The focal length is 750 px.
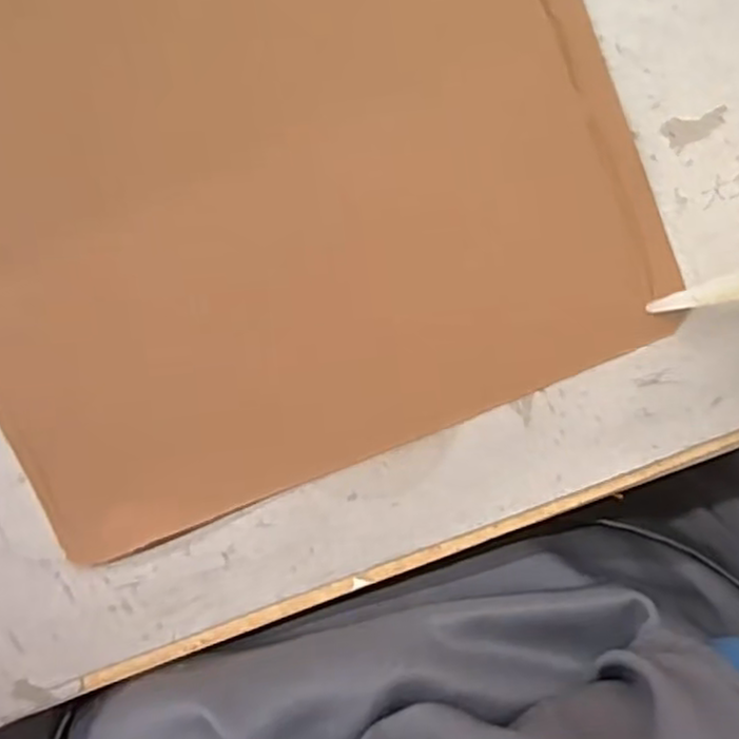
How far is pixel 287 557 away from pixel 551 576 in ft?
0.318

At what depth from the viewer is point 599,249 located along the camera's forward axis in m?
0.248

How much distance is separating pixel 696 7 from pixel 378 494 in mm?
196

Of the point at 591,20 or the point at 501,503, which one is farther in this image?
the point at 501,503

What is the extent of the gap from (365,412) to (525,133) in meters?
0.109

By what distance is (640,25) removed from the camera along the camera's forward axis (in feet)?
0.755

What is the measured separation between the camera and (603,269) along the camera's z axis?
25.0cm

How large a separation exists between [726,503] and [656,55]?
0.235 m

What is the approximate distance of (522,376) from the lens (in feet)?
0.850

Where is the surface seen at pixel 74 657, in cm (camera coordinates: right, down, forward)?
(-10.6, 10.5, 30.0)

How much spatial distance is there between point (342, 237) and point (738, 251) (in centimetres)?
13.4

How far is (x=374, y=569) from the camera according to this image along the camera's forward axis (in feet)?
0.924

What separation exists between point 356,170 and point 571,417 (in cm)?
11.3

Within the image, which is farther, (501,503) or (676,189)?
(501,503)

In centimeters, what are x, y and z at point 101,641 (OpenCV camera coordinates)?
(-9.6, 9.8, 29.7)

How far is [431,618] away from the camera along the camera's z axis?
257mm

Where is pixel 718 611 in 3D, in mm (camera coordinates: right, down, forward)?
(142, 97, 300)

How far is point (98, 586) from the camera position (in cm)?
29.2

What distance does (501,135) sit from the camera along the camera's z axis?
243mm

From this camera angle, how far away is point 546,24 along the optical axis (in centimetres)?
23.3
